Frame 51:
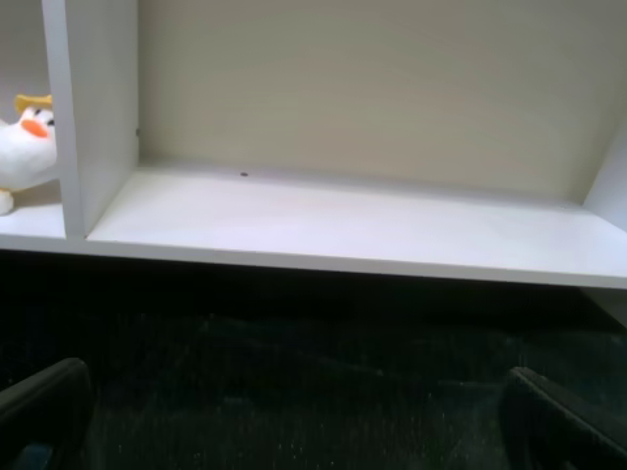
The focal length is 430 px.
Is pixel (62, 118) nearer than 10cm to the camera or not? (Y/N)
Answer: N.
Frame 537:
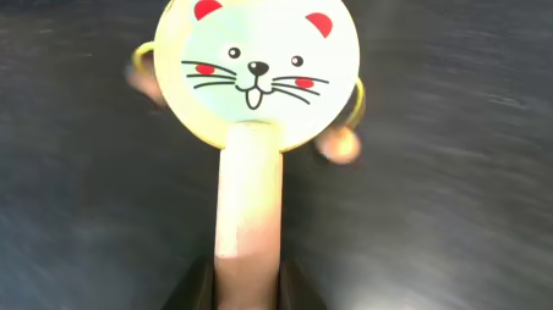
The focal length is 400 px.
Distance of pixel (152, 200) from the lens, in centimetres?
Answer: 14.4cm.
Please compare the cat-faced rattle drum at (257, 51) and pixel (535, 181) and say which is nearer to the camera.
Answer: The cat-faced rattle drum at (257, 51).
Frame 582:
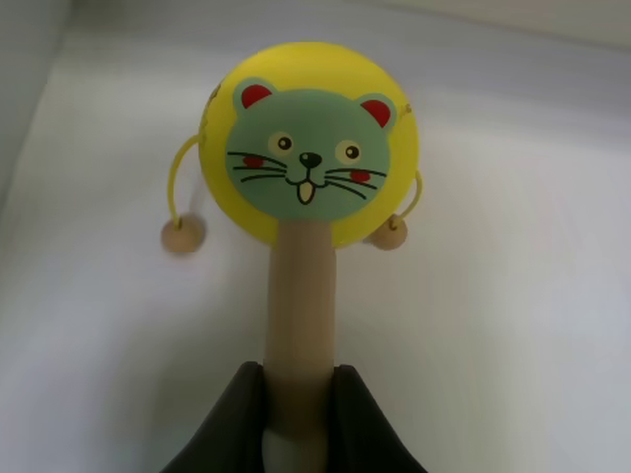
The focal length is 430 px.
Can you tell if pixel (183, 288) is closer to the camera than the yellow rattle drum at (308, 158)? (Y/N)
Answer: N.
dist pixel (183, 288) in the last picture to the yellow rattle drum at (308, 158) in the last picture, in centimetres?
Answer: 5.9cm.
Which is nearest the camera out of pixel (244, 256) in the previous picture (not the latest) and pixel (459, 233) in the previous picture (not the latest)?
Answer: Pixel (244, 256) in the previous picture (not the latest).
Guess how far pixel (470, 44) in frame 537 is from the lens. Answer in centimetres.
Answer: 15.6cm.
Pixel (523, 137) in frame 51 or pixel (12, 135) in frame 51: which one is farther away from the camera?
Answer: Pixel (523, 137) in frame 51.
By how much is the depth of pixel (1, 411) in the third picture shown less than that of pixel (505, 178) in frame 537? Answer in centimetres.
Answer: 4.1cm.
